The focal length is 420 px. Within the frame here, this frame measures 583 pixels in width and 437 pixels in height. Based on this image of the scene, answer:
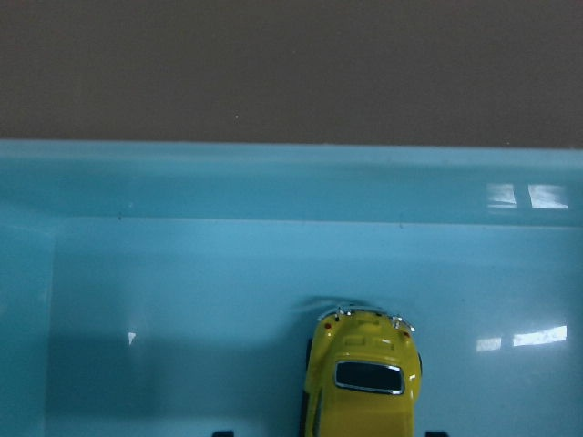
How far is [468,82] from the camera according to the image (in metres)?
0.208

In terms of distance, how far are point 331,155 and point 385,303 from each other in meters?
0.104

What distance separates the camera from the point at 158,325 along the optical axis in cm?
19.5

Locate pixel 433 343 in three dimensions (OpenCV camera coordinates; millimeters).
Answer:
(64, 58, 191)

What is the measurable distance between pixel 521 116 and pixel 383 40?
78 millimetres

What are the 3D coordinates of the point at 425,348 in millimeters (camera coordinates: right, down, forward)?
(61, 60, 191)

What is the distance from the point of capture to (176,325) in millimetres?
194

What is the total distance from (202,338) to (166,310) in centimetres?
2.1

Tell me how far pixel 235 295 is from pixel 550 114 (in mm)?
176

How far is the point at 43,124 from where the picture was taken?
0.208 m

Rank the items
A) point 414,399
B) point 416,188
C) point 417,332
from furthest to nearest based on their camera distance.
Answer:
point 417,332 > point 414,399 > point 416,188

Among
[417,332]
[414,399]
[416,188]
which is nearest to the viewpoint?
[416,188]

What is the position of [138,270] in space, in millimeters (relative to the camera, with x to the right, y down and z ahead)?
(-72, 25, 197)

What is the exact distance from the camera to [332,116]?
0.679 feet

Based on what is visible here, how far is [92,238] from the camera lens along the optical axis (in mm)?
199

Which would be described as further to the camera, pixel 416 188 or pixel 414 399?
pixel 414 399

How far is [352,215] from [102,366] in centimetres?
13.5

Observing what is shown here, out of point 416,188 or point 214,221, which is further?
point 214,221

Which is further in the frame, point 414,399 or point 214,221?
point 214,221

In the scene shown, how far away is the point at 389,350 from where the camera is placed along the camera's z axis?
0.167 metres

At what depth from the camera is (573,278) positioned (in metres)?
0.192

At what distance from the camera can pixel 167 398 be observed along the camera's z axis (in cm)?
19.3

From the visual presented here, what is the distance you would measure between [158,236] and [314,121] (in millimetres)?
94
